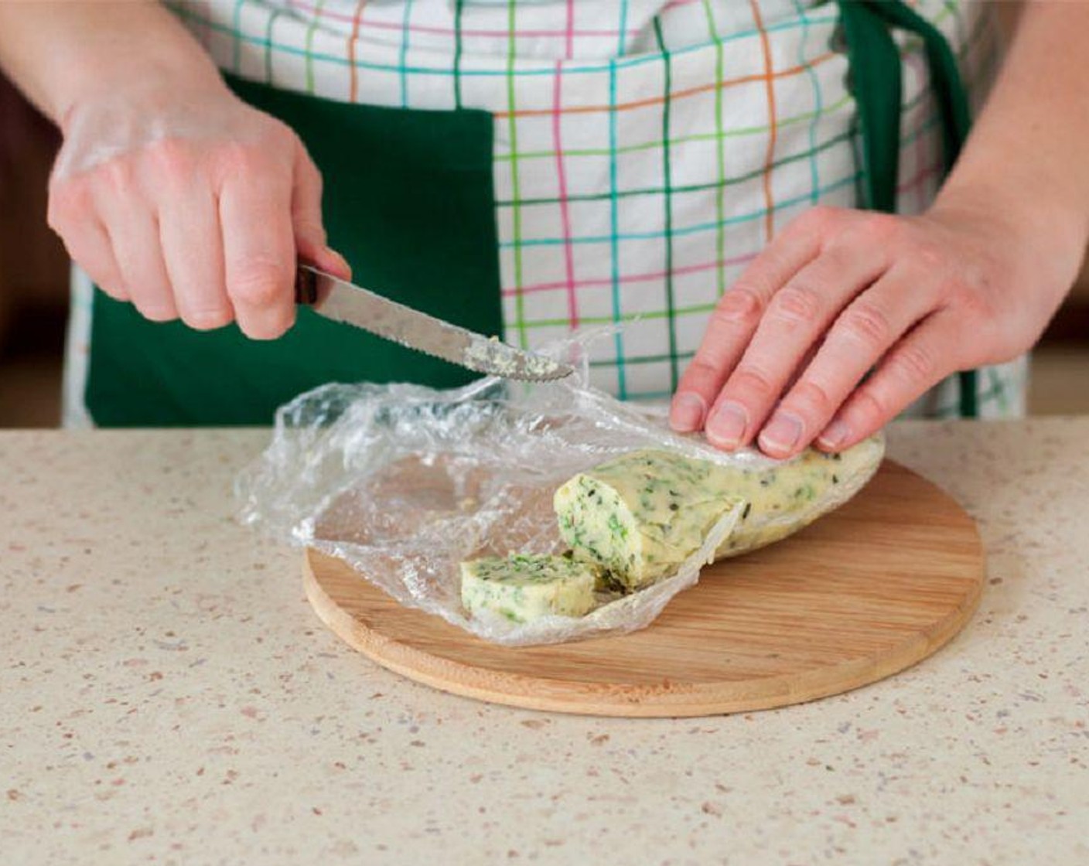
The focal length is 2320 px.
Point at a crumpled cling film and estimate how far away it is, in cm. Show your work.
Pixel: (463, 487)
Edge pixels: (240, 479), (851, 496)
Apparent size = sqrt((851 - 240)^2 + (496 - 479)^2) = 611 px
True size ≈ 22.0 cm
Distance = focal length * true size / apparent size = 2320 * 22.0 / 611 = 83.5 cm
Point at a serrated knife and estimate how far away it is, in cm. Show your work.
Pixel: (419, 328)
Edge pixels: (295, 284), (561, 378)
Apparent size = sqrt((561 - 295)^2 + (378 - 284)^2) = 282 px
True size ≈ 9.7 cm
Distance = focal length * true size / apparent size = 2320 * 9.7 / 282 = 79.8 cm
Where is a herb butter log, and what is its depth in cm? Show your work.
Pixel: (691, 499)
Edge pixels: (561, 528), (875, 469)
Apparent size = sqrt((875 - 561)^2 + (528 - 469)^2) = 319 px
True size ≈ 10.7 cm
Distance = focal length * true size / apparent size = 2320 * 10.7 / 319 = 77.8 cm
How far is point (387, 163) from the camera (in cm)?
91.0
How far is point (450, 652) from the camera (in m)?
0.72
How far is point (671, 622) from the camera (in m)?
0.74
